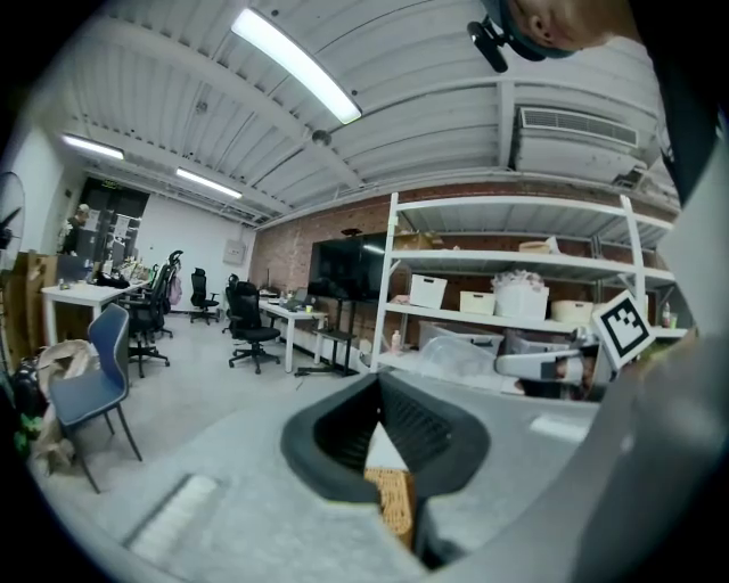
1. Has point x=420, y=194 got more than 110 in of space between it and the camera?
No.
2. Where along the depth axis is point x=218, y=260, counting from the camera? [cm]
326.9
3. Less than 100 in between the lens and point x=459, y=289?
Yes.
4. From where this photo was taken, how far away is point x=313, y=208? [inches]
106.8
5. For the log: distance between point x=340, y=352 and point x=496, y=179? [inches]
108.9
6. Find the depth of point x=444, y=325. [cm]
147.6
